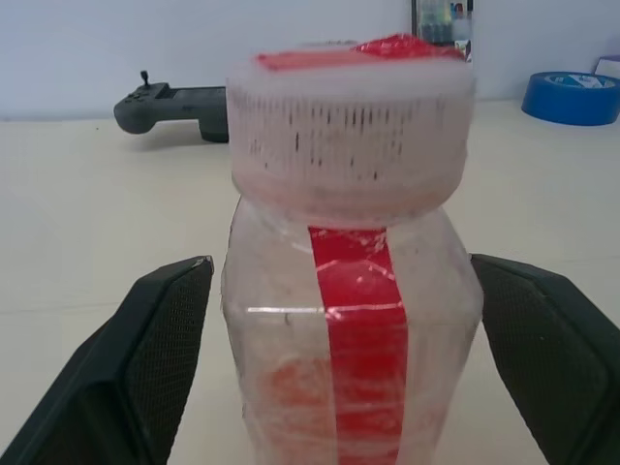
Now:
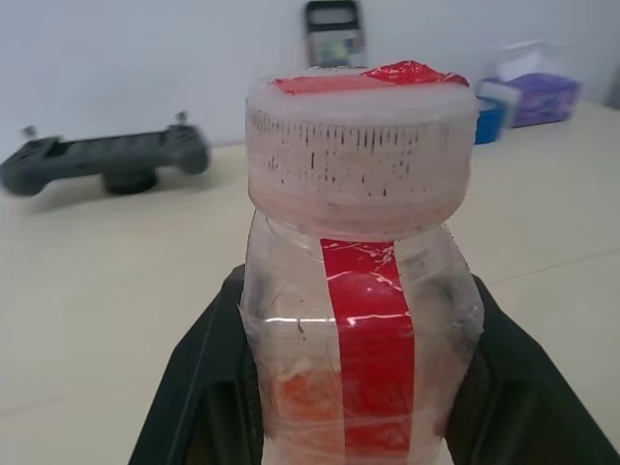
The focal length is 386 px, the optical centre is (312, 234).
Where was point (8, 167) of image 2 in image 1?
[126, 104]
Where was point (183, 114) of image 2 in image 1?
hidden
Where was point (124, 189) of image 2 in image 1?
[221, 136]
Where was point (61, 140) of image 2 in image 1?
[169, 87]
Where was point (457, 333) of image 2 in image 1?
on the gripper
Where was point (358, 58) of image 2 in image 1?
[464, 24]
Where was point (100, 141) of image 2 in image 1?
[204, 89]
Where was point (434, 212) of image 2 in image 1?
on the gripper
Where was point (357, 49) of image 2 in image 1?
[465, 14]
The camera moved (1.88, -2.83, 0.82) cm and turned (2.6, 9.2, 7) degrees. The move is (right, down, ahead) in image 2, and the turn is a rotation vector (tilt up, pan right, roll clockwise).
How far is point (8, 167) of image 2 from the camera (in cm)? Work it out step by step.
Match in image 1: (126, 104)
Lens distortion: too large to triangulate
Estimated depth ~ 38.0 cm
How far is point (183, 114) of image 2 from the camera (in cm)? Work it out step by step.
Match in image 1: hidden, so can't triangulate
Estimated depth ~ 44.5 cm
